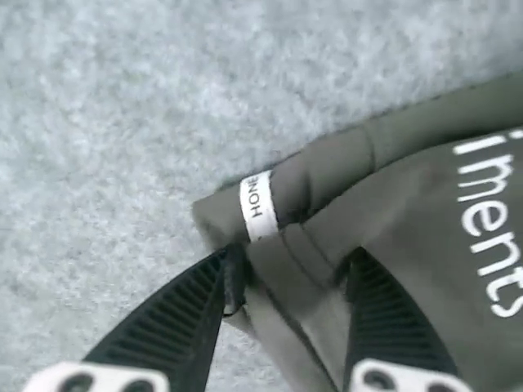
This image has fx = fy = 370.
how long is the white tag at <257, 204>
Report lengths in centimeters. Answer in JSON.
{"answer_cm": 2.2}
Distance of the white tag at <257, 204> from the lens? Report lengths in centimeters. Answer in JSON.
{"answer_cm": 12.8}
